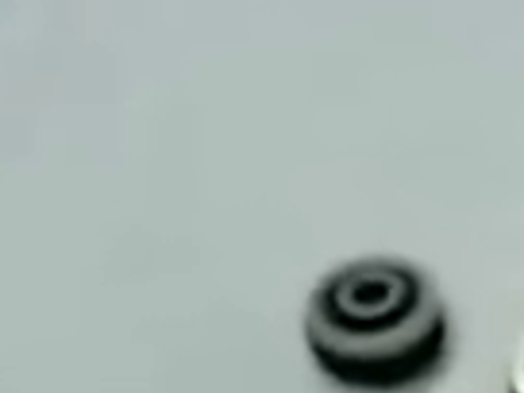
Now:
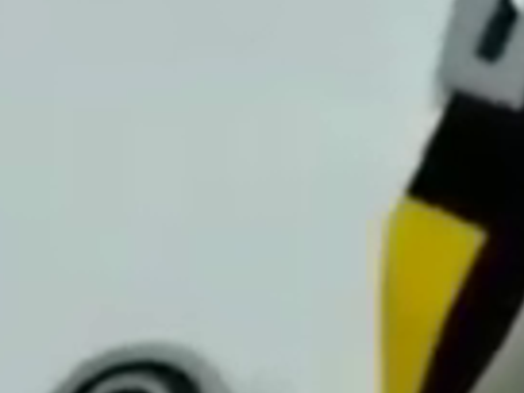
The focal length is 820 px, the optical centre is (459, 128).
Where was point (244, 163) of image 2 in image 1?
[437, 145]
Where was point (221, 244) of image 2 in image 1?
[422, 199]
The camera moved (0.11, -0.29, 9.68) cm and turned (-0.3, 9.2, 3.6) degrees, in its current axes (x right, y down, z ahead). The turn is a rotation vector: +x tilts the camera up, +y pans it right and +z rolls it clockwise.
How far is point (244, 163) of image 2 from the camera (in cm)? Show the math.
In image 1: (437, 145)
Lens distortion: too large to triangulate
Depth by eye ≈ 23.8 cm
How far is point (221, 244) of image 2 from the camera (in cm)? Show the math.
In image 1: (422, 199)
Lens distortion: too large to triangulate
Depth by eye ≈ 20.8 cm
